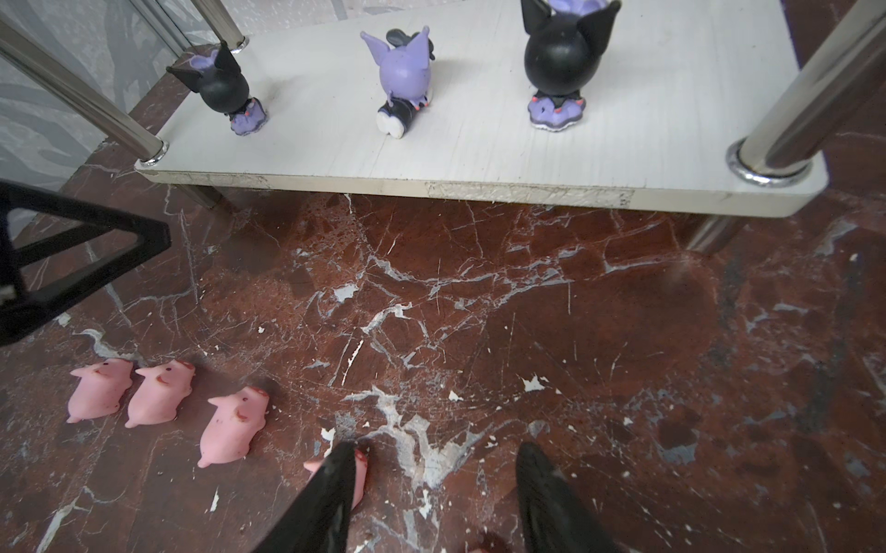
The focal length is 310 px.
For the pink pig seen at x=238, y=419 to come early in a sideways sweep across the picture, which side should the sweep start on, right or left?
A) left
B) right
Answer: A) left
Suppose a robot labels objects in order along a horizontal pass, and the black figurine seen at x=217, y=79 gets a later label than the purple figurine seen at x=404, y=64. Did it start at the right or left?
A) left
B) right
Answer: B) right
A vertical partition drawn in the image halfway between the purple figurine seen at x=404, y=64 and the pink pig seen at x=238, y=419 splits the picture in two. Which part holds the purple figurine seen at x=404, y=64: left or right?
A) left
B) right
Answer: B) right
